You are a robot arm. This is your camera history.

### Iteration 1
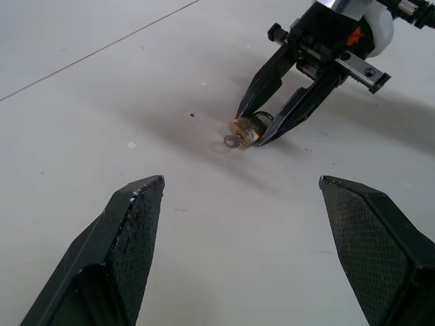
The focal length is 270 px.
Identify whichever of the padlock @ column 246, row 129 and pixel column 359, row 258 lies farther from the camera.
The padlock @ column 246, row 129

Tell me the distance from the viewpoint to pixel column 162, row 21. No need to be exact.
296 millimetres


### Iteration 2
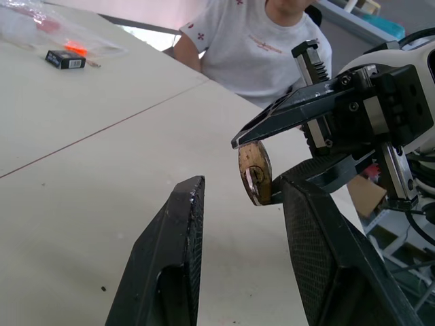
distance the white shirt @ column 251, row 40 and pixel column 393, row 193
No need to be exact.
775 millimetres

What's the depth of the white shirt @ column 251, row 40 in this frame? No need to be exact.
807 millimetres

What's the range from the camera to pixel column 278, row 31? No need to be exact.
798 millimetres

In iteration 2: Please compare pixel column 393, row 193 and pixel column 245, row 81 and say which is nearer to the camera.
Pixel column 393, row 193

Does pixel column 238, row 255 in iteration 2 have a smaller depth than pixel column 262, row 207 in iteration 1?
No

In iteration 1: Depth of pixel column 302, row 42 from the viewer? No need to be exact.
197 millimetres

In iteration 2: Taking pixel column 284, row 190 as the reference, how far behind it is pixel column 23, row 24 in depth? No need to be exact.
274 millimetres

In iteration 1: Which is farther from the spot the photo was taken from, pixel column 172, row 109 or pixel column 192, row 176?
Pixel column 172, row 109

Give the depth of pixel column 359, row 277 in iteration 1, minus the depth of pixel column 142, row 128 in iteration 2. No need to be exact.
-271 millimetres

